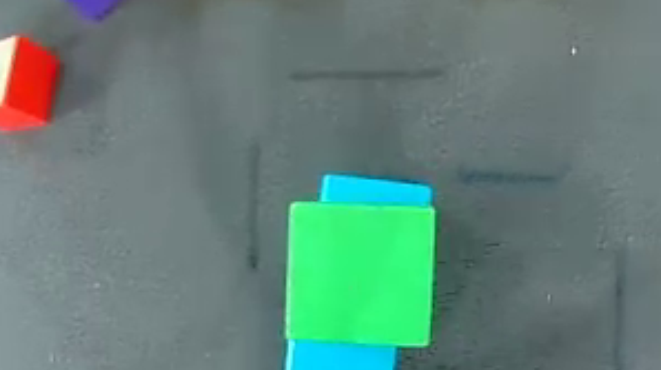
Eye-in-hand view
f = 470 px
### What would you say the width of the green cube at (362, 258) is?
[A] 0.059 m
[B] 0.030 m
B

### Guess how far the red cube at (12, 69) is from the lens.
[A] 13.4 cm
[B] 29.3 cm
A

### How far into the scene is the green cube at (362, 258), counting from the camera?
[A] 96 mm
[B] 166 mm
A

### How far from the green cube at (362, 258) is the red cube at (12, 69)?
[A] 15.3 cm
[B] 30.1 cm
A

